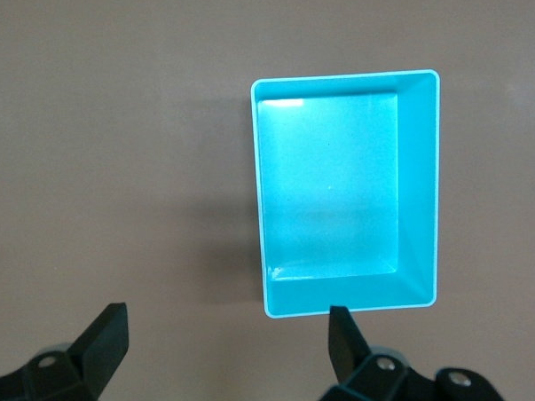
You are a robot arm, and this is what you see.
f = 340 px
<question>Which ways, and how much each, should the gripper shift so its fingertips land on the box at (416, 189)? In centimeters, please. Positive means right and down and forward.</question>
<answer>(25.6, -1.9, 34.8)</answer>
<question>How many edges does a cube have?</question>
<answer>A cube has twelve edges.</answer>
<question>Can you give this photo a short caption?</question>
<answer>Empty container between gripper fingers</answer>
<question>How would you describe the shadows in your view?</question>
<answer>There are soft, blurry shadows on the surface, most noticeably to the left of the container.</answer>
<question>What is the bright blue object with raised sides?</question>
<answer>It's an open rectangular tray or bin.</answer>
